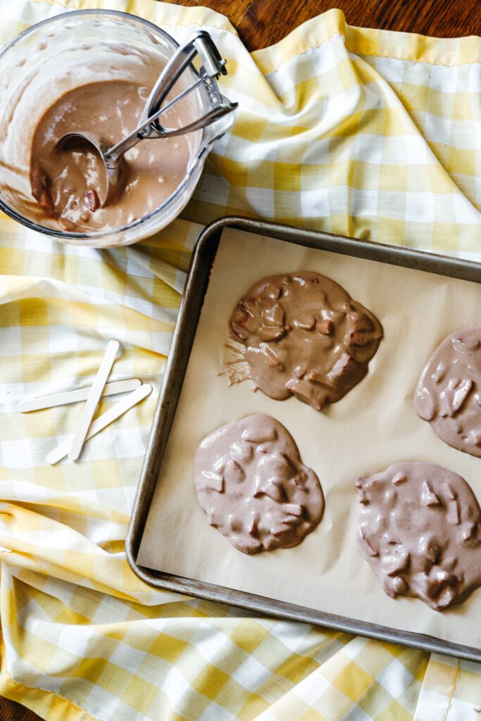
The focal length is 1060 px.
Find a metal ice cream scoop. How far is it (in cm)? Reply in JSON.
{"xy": [157, 111], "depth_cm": 86.2}
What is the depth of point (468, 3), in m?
0.983
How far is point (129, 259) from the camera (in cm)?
98.7
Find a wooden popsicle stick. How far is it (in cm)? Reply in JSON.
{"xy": [76, 395], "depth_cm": 98.3}
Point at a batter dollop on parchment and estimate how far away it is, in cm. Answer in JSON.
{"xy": [303, 337], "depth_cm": 96.2}
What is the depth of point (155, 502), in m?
0.958
